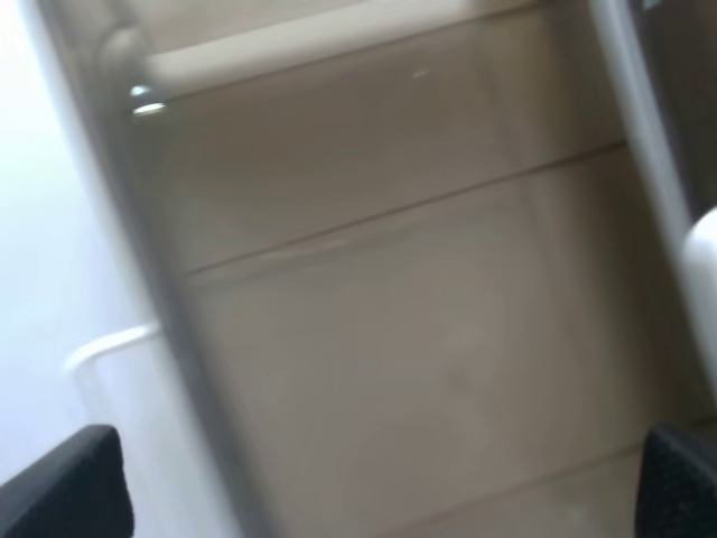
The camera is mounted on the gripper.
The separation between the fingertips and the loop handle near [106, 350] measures 18.3 cm.
